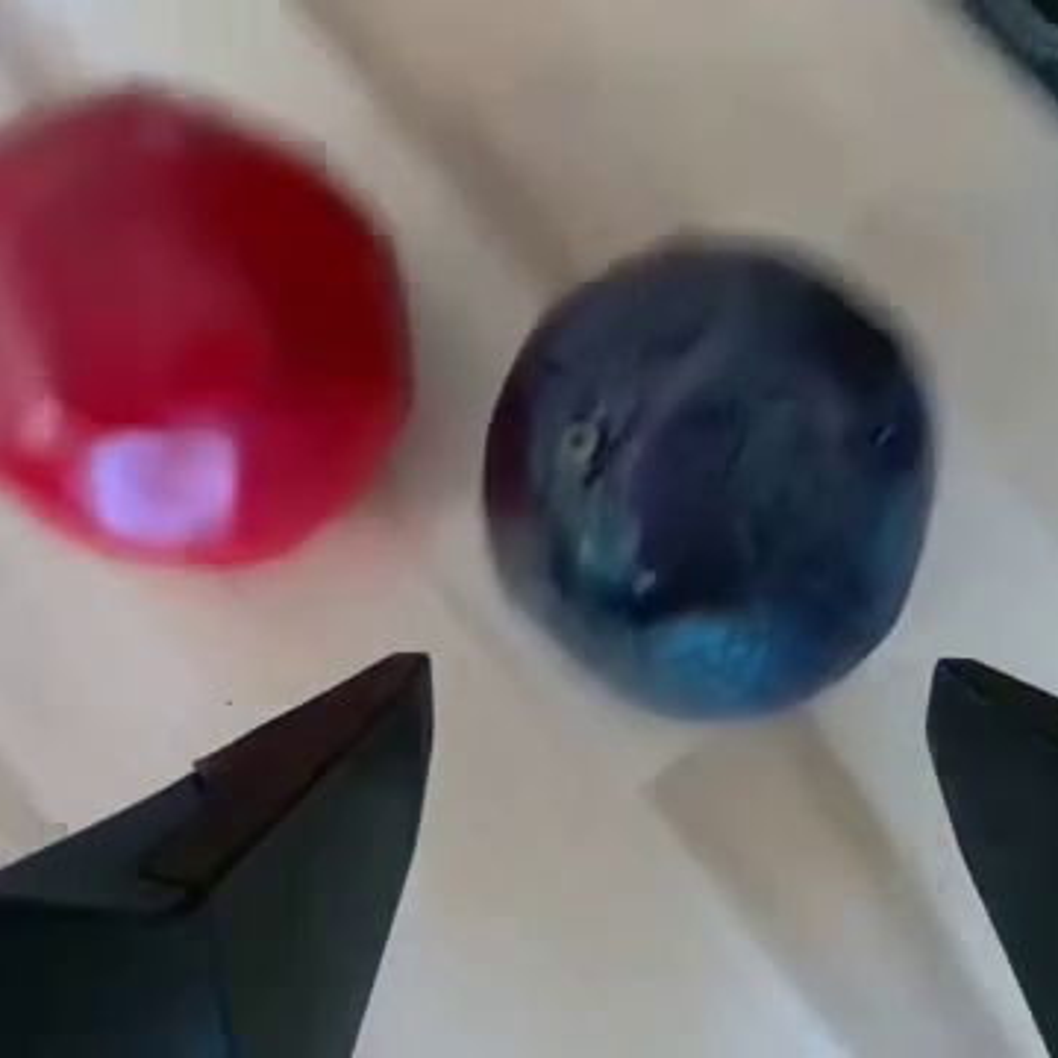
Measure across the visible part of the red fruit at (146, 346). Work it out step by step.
Real size: about 5.6 cm
Endpoints: (58, 524), (252, 135)
Size in pixels = sqrt((252 - 58)^2 + (524 - 135)^2) = 435 px
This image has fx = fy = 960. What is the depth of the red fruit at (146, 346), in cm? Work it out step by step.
Depth = focal length * real size / size in pixels = 960 * 5.6 / 435 = 12.4 cm
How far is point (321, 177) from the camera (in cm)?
12.7
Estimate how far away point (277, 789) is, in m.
0.072
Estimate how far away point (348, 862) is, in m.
0.080
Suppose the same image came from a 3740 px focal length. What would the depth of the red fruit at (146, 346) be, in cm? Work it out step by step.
Depth = focal length * real size / size in pixels = 3740 * 5.6 / 435 = 48.1 cm
